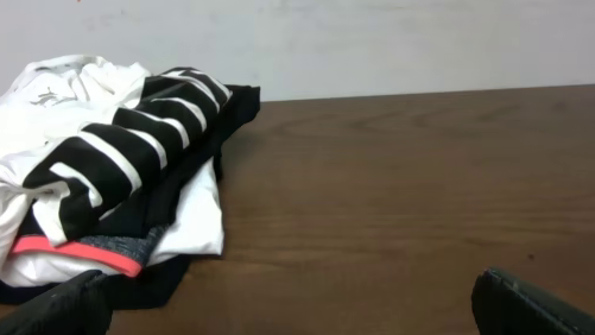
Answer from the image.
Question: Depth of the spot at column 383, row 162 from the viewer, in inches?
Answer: The camera is 18.4 inches from the spot at column 383, row 162.

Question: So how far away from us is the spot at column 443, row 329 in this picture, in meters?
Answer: 0.278 meters.

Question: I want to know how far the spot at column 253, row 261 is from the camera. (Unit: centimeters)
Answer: About 33.3 centimeters.

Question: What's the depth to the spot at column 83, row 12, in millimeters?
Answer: The depth is 514 millimeters.

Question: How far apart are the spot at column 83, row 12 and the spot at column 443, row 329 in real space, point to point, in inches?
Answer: That's roughly 22.3 inches.

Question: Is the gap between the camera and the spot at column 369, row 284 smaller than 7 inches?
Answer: No.

